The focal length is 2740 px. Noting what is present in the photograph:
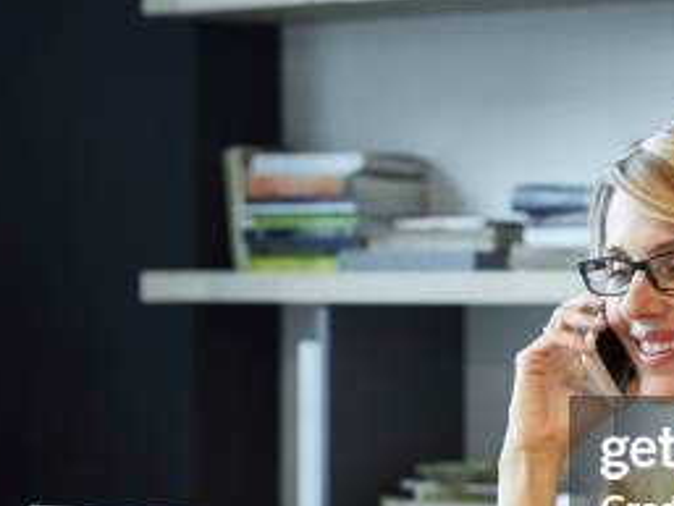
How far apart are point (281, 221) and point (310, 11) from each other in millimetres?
350

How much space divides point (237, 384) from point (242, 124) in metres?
0.44

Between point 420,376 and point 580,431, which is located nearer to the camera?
point 580,431

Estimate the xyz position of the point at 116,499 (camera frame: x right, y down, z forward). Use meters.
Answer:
(-0.37, 0.42, 4.62)

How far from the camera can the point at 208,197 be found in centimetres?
456

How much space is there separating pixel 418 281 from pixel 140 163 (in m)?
0.65

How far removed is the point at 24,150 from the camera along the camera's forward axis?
15.7ft

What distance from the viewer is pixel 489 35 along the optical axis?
4.50 meters

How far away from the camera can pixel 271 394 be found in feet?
15.3

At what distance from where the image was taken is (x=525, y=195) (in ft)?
13.6

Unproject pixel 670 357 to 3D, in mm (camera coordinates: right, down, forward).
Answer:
(308, 97, 2527)

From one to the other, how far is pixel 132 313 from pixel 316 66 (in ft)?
1.74

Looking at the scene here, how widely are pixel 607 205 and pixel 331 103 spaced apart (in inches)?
85.0

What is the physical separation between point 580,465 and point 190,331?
1.09 metres

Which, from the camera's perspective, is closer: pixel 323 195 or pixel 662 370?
pixel 662 370

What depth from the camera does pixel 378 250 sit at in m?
4.30

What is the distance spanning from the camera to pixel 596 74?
437 centimetres

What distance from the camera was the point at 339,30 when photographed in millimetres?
4681

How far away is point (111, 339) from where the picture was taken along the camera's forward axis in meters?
4.65

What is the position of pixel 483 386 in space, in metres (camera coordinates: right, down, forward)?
(0.24, 0.22, 4.49)

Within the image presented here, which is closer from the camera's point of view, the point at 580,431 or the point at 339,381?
the point at 580,431
